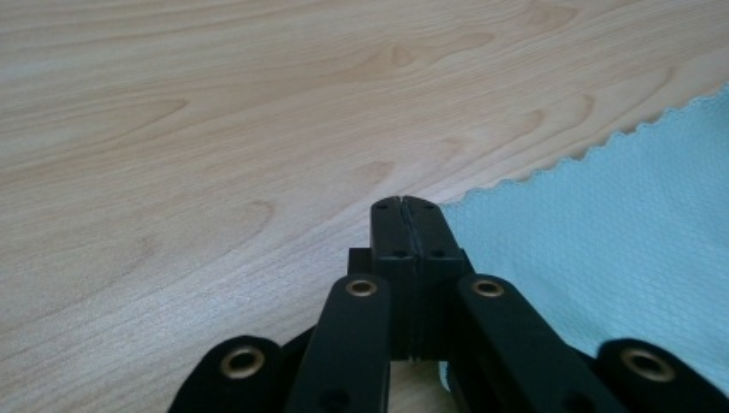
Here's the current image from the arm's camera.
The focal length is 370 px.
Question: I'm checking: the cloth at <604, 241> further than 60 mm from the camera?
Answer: Yes.

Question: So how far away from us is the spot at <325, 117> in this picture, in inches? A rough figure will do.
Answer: Its depth is about 7 in.

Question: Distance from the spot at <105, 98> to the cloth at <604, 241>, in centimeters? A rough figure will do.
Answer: I'd say 21 cm.

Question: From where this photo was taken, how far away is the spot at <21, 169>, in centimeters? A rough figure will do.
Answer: About 14 cm.

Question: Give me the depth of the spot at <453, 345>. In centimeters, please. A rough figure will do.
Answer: Looks like 8 cm.

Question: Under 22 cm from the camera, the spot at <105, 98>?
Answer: Yes.

